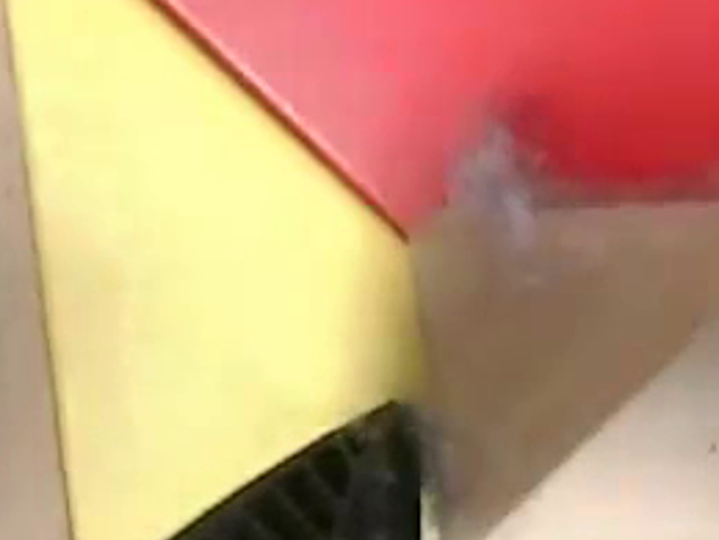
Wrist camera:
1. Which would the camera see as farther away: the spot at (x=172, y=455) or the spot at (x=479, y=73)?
the spot at (x=172, y=455)
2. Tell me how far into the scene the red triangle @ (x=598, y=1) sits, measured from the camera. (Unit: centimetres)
11.4 centimetres
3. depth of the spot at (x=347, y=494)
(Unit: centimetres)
11.5 centimetres
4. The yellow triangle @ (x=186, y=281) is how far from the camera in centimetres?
13.3 centimetres
